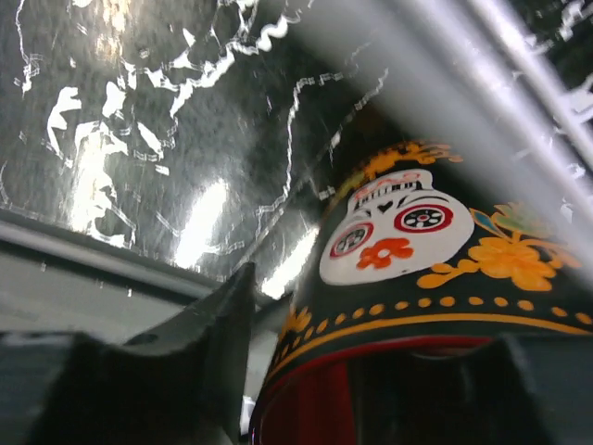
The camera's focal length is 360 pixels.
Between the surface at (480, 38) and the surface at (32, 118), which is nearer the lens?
surface at (480, 38)
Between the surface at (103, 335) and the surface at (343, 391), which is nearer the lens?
surface at (343, 391)
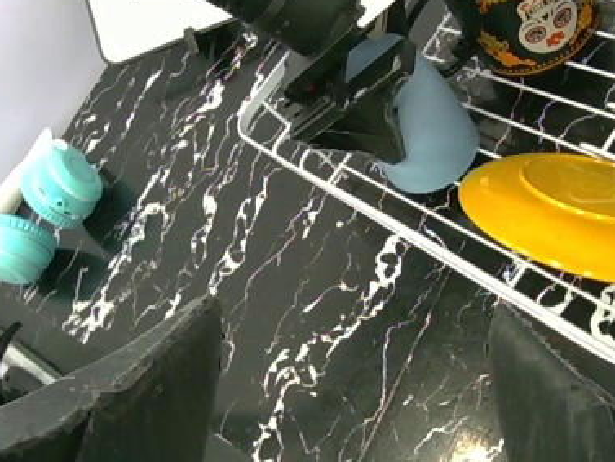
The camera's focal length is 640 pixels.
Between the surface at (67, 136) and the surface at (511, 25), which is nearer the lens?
surface at (511, 25)
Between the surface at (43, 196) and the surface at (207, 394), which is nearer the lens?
surface at (207, 394)
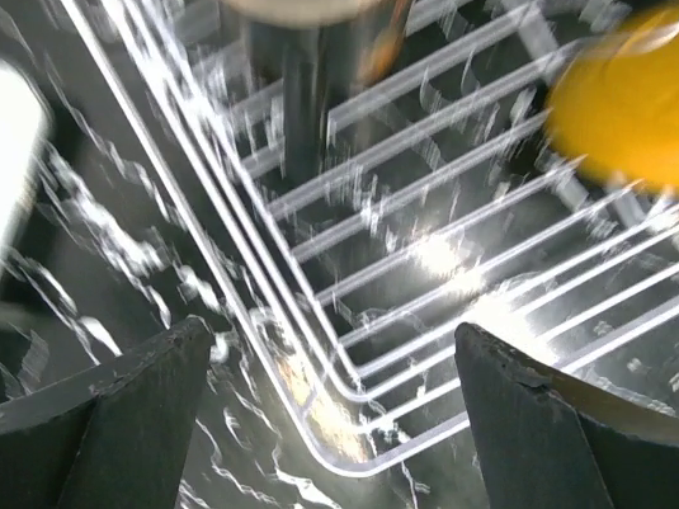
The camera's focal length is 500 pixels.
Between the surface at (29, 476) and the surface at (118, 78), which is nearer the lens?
surface at (29, 476)
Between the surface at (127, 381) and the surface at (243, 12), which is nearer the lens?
surface at (127, 381)
